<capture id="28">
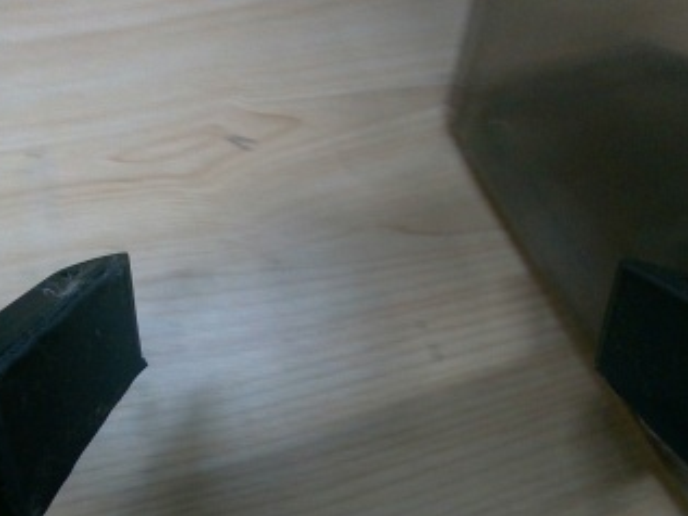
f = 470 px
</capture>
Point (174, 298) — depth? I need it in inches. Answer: approximately 4.9 in
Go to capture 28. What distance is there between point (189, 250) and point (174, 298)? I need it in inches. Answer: approximately 0.6 in
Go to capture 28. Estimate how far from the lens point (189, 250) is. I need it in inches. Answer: approximately 5.2 in
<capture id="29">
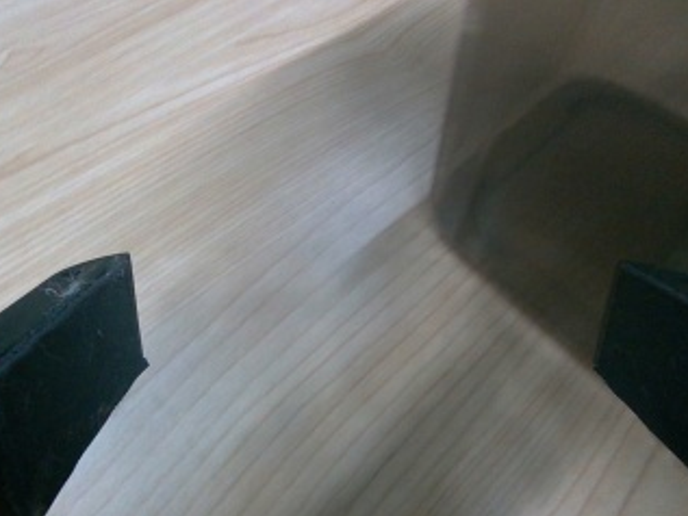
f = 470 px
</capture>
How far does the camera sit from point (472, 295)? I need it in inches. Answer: approximately 6.2 in
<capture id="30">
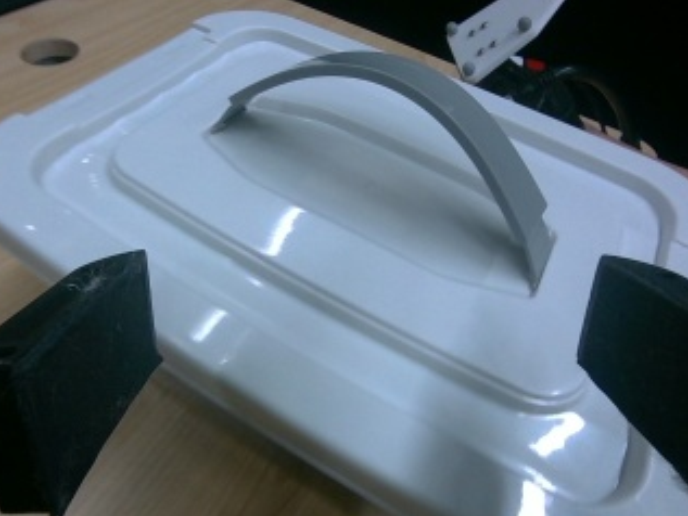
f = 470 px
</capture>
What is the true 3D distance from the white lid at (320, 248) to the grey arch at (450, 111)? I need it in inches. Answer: approximately 2.2 in
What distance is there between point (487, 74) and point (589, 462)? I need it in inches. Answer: approximately 8.5 in
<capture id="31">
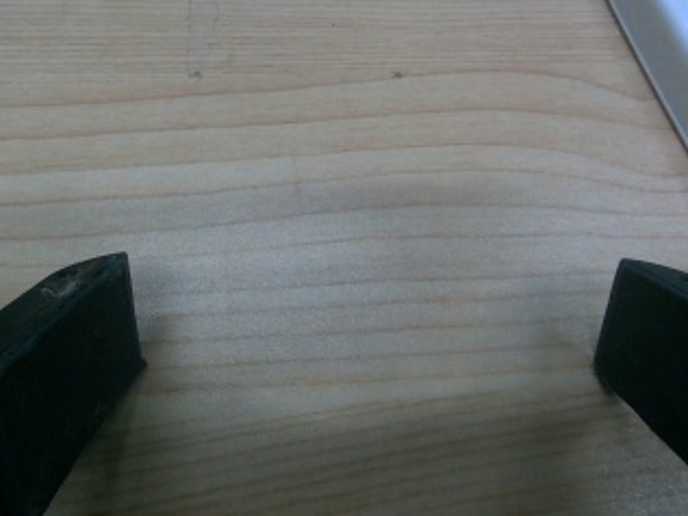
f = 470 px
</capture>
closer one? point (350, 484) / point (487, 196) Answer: point (350, 484)
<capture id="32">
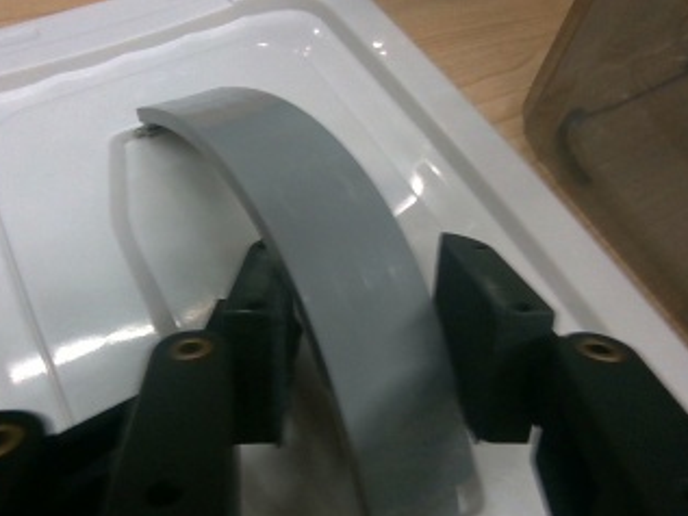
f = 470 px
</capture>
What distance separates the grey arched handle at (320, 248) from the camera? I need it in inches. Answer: approximately 3.2 in
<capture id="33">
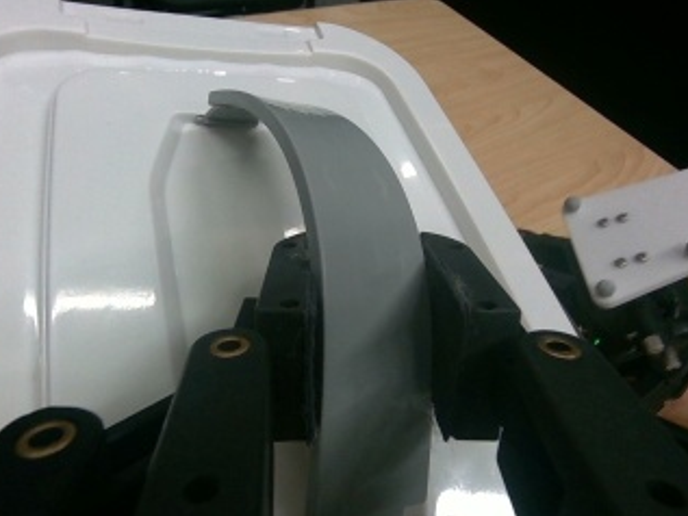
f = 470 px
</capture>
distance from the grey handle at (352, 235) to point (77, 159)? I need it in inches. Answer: approximately 4.6 in
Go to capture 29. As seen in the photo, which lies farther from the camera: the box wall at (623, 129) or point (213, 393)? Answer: the box wall at (623, 129)
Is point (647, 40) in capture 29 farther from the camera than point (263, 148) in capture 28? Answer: yep
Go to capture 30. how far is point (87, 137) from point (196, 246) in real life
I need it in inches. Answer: approximately 2.7 in
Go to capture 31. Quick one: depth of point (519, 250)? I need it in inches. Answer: approximately 4.3 in
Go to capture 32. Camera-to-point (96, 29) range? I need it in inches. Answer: approximately 6.3 in
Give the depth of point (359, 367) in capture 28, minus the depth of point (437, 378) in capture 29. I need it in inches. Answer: -0.9 in
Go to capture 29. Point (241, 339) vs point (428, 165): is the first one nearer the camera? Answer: yep
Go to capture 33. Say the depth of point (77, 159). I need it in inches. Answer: approximately 6.1 in
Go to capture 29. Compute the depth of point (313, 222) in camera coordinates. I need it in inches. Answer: approximately 6.6 in
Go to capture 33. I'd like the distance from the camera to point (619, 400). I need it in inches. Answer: approximately 2.5 in
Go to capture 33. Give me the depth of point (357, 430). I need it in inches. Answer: approximately 3.1 in
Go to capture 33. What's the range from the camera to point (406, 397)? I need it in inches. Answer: approximately 3.3 in
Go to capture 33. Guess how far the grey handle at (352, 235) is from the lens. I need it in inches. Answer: approximately 3.4 in
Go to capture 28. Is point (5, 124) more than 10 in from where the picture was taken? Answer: nope
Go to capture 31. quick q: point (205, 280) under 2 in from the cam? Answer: nope
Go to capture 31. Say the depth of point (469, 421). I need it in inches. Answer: approximately 3.6 in
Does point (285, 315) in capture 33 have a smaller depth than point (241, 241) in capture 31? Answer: yep
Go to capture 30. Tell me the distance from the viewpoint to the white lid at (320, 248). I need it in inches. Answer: approximately 6.0 in
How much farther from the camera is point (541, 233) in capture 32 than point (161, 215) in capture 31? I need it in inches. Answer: 1.4 in
